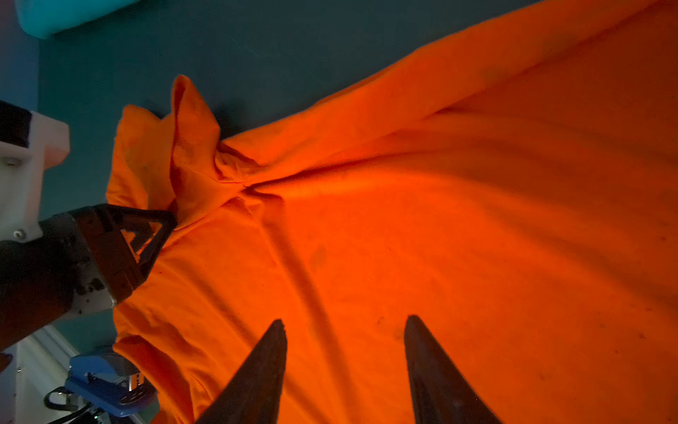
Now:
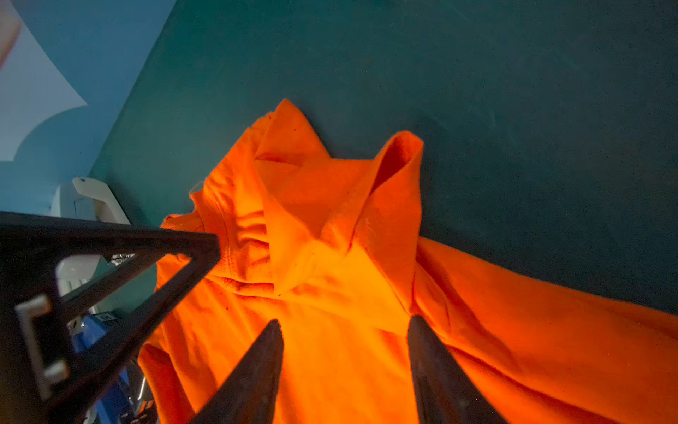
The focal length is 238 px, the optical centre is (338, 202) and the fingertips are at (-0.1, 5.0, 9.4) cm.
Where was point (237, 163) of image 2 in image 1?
[121, 169]
